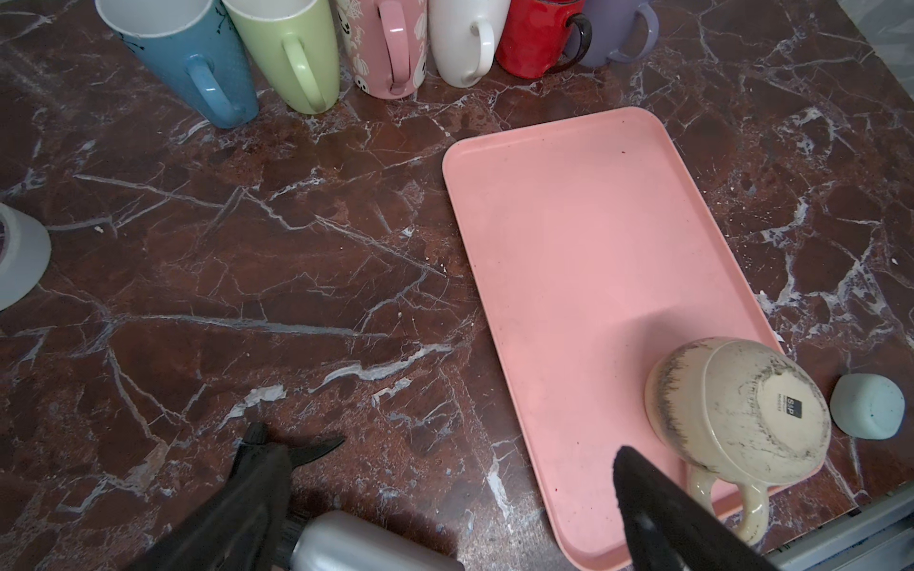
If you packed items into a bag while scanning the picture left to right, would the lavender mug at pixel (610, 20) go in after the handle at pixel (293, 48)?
Yes
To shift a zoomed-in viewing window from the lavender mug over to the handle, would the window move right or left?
Left
